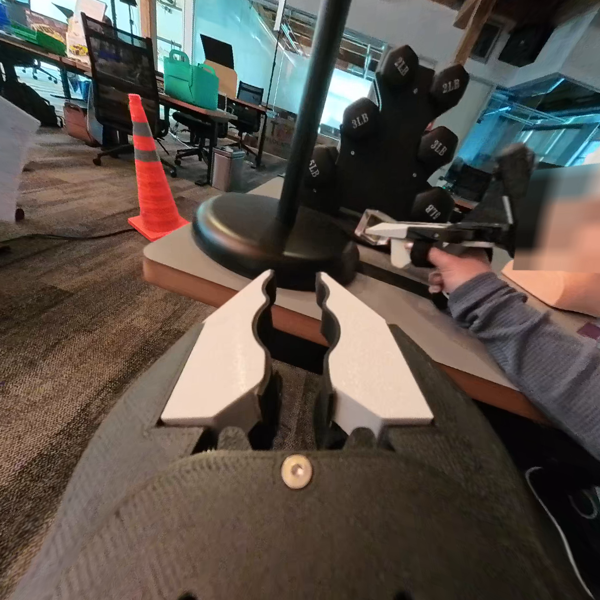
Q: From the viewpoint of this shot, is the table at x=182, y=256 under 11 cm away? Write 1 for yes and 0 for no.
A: 0
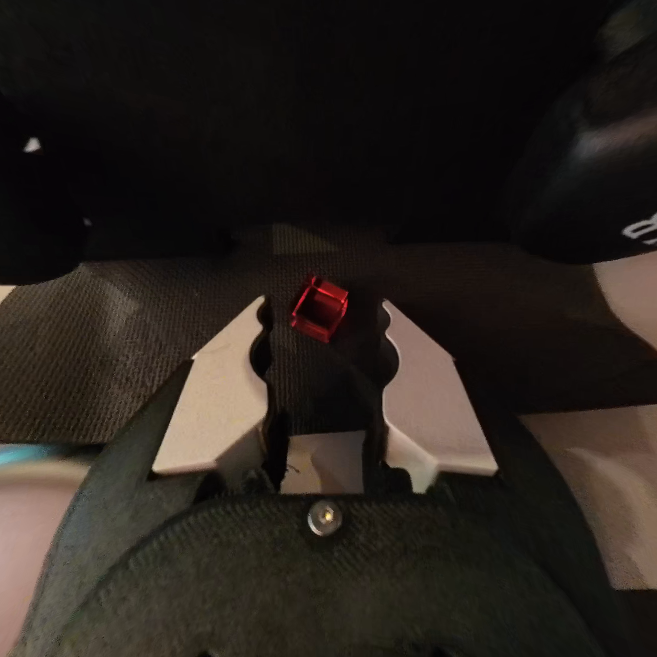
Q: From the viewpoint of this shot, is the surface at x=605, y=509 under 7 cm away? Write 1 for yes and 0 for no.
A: 0
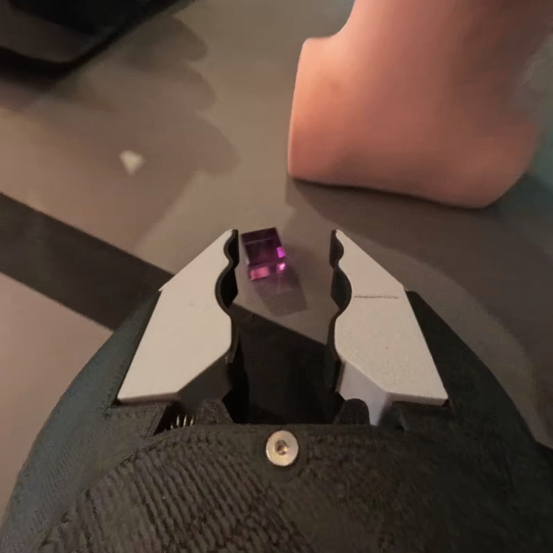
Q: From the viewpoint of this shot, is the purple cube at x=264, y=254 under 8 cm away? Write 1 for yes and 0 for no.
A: 0
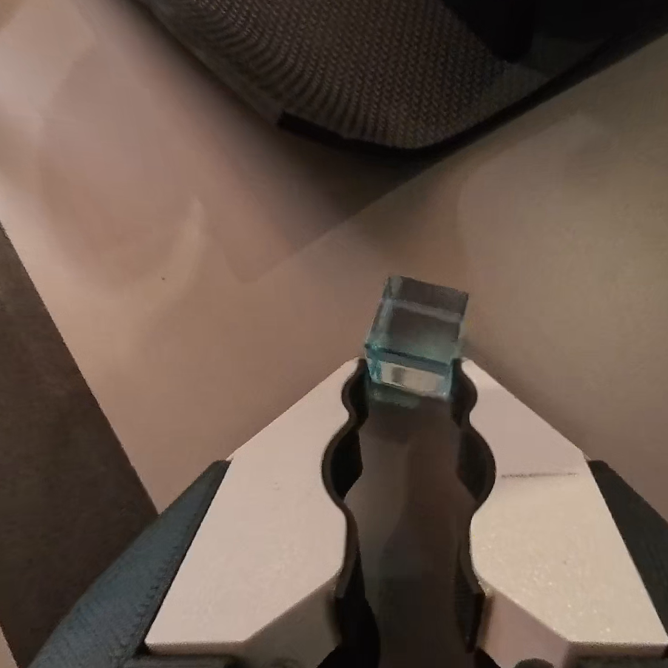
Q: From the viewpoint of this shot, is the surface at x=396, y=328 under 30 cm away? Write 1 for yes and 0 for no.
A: 1
